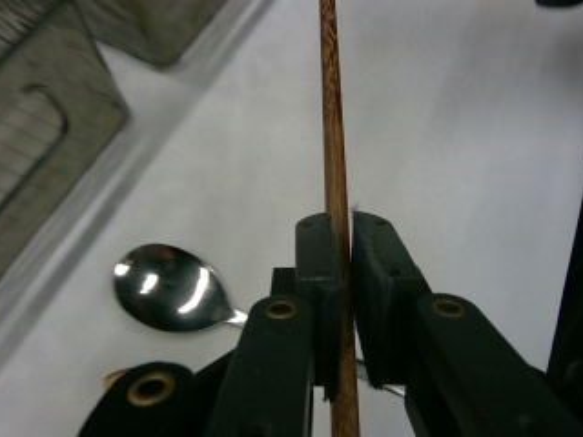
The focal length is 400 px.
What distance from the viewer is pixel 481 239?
20.0 centimetres

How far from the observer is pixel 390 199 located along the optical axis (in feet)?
0.68

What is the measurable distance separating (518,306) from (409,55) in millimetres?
159

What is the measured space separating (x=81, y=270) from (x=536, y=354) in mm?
216

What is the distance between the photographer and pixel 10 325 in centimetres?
17.7

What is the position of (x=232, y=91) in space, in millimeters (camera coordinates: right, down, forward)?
(-33, -72, 227)

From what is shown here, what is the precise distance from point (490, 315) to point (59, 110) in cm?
21.3

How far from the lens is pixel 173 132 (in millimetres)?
216

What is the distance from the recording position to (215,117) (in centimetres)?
22.0

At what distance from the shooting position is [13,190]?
0.540ft

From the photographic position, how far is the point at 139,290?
0.17 meters

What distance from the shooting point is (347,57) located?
239mm

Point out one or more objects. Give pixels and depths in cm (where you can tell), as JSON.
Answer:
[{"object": "spoon", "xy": [170, 284], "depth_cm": 17.6}, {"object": "chopstick", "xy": [336, 148]}]

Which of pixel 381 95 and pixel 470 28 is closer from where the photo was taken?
pixel 381 95

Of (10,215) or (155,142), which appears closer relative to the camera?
(10,215)

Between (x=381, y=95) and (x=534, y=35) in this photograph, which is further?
(x=534, y=35)

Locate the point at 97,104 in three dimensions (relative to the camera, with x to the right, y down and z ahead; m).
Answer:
(-0.089, -0.053, 0.186)

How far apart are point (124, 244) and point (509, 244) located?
192 mm
